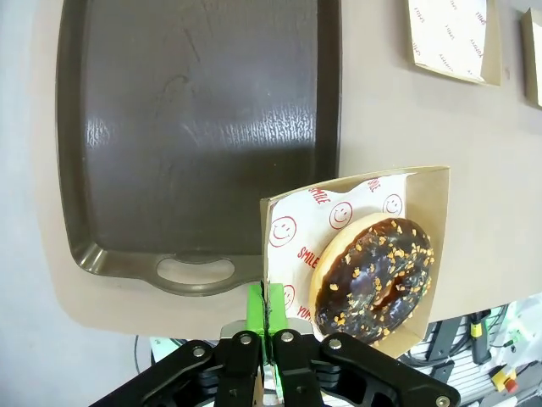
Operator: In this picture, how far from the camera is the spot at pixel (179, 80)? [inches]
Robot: 10.8in
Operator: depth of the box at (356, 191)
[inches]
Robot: 6.4in
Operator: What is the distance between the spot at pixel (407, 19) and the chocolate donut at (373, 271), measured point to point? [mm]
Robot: 285mm
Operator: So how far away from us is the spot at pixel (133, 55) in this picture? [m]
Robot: 0.263m
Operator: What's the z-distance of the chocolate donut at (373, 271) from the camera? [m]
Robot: 0.155m
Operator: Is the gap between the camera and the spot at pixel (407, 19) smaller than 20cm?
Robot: No
